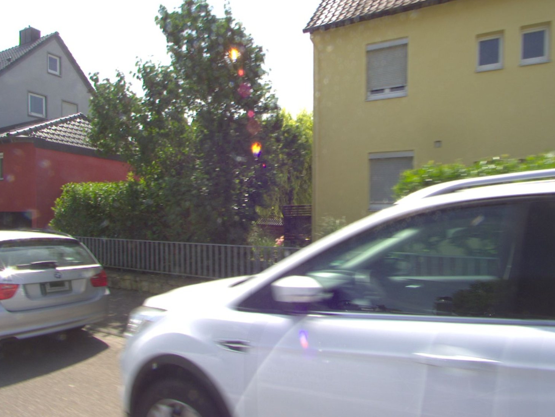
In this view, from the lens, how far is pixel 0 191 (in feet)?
53.4

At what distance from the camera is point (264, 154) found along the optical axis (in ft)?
24.5

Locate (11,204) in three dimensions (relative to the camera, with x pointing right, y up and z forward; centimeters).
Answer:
(-1148, 16, 1594)

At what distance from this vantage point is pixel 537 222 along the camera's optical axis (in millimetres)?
1340

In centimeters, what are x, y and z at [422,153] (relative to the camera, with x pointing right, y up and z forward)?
(352, 129, 908)

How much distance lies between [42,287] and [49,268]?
8.7 inches

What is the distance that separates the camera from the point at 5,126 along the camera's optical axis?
1960cm

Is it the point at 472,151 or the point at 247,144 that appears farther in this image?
the point at 472,151

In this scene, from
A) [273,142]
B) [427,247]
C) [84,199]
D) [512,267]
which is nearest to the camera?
[427,247]

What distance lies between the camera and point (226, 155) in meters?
7.43

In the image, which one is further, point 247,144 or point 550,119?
point 550,119

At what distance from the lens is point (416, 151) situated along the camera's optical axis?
30.0 feet

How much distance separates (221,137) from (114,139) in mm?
2539

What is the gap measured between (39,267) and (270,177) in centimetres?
593

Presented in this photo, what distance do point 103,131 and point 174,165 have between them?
2.04m

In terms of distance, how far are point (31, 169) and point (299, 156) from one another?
1260cm

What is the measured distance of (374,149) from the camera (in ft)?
31.4

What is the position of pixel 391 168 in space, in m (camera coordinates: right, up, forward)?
(2.91, 0.97, 9.56)

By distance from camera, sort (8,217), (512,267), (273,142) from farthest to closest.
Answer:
(8,217) > (273,142) > (512,267)

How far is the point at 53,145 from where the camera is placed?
1569 cm

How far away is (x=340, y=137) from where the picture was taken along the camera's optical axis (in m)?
9.99

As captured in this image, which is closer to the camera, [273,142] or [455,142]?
[273,142]

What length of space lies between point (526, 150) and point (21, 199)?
17.9m
